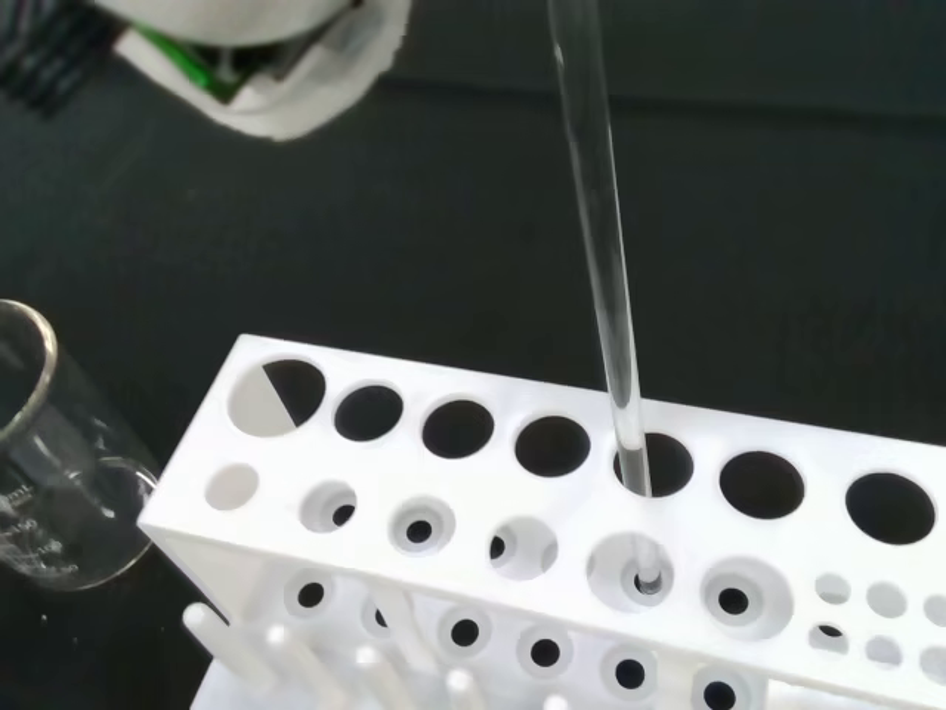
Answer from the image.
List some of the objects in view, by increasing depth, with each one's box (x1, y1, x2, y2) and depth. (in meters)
1. glass stirring rod: [548, 0, 662, 595]; 0.157 m
2. white test tube rack: [140, 336, 946, 710]; 0.248 m
3. clear glass beaker: [0, 300, 157, 590]; 0.313 m

